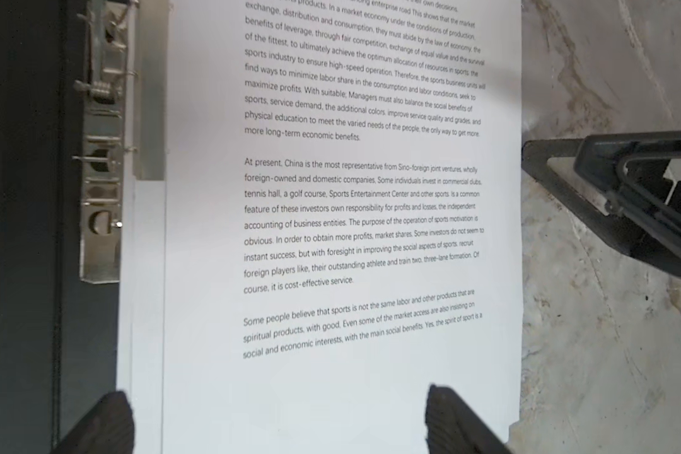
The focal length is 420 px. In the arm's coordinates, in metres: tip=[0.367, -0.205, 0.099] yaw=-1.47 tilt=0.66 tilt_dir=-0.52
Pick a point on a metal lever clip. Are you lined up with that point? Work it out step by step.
Metal lever clip: at (102, 93)
Where the gripper would land if lowered vertically: (187, 321)
Offset right in the picture ≈ -0.034 m
Offset up in the picture ≈ 0.083 m
Picture right, in the arm's axes = (cos(yaw), sin(yaw)) = (cos(-1.47), sin(-1.47)) = (0.101, -0.995)
Picture up, in the arm's axes = (-sin(yaw), cos(yaw)) = (0.995, 0.101)
Move = offset right · picture right + offset up · picture up = -0.034 · (0.101, -0.995) + 0.083 · (0.995, 0.101) = (0.079, 0.042) m
Goal = tip + move = (0.367, -0.205) + (0.079, 0.042) = (0.446, -0.163) m
Length of the move = √(0.079² + 0.042²) = 0.089 m
Lined up (within 0.02 m)? 0.089 ≥ 0.02, so no
